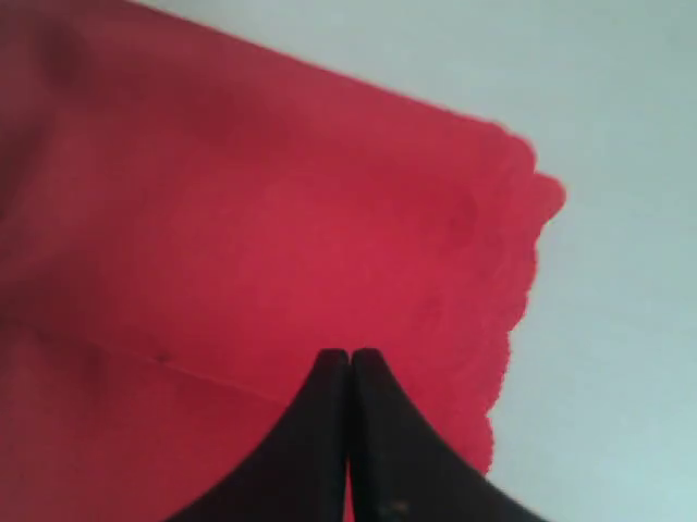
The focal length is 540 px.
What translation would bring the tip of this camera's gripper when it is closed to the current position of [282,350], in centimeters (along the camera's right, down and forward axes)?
(-2.6, 0.9, 8.4)

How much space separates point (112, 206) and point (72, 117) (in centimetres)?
4.0

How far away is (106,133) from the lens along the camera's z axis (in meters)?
0.215

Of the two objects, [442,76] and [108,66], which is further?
[442,76]

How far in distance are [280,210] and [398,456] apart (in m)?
0.149

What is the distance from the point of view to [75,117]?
214 millimetres

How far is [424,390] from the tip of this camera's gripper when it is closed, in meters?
0.094

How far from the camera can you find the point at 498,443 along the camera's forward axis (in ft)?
0.673

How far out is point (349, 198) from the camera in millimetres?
220

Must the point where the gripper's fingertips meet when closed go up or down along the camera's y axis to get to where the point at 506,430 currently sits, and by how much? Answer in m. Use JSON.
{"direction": "down", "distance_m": 0.039}

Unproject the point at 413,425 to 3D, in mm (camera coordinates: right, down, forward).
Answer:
(11, 29, 85)

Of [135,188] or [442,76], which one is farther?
[442,76]

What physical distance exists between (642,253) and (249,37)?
7.62 inches

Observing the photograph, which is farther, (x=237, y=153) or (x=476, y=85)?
(x=476, y=85)

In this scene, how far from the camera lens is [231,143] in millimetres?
220

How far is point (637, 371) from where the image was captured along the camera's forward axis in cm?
21.9

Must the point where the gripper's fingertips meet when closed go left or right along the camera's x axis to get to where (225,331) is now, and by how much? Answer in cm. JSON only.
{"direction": "left", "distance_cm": 4.7}

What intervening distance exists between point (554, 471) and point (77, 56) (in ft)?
0.810

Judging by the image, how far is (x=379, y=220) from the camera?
22.0 centimetres

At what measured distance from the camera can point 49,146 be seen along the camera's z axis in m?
0.210

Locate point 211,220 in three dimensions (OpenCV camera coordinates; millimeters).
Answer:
(-53, -8, 211)

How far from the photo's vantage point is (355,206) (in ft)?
0.721

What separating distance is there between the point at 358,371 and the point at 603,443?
154 mm

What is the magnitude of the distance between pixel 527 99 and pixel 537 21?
43mm

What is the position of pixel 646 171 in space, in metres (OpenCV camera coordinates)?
(0.134, -0.031, 0.243)
